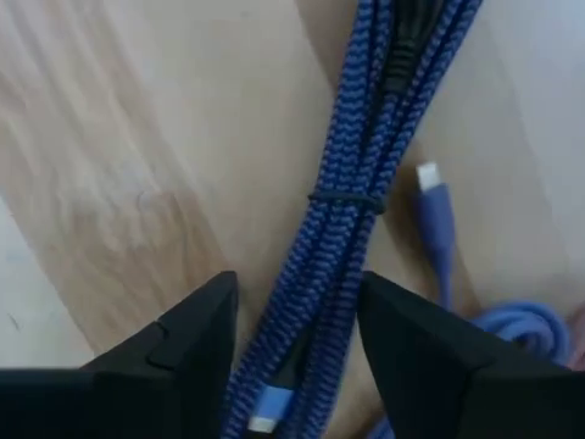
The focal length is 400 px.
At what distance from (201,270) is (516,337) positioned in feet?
0.28

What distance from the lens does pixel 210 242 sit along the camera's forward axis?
0.11 meters

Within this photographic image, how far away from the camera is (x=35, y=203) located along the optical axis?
9.9 centimetres

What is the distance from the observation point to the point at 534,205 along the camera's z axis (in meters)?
0.12

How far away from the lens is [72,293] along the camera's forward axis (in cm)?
10.5

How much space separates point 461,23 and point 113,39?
0.274ft

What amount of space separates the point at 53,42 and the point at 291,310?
8.9 cm

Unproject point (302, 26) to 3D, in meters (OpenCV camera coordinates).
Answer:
(0.002, -0.049, 0.100)

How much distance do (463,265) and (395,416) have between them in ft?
0.17

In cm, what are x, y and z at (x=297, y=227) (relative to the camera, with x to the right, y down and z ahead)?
(0.1, 0.2, 10.9)

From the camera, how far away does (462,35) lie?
9.5 cm

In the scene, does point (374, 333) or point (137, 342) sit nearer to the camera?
point (137, 342)

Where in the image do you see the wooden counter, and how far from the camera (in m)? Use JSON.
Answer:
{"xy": [78, 183], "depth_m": 0.100}

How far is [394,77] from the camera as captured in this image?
93 millimetres

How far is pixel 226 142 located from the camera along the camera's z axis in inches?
4.04

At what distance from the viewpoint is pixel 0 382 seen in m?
0.03

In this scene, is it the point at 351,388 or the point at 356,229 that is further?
the point at 351,388

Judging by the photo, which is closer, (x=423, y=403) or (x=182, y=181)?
(x=423, y=403)
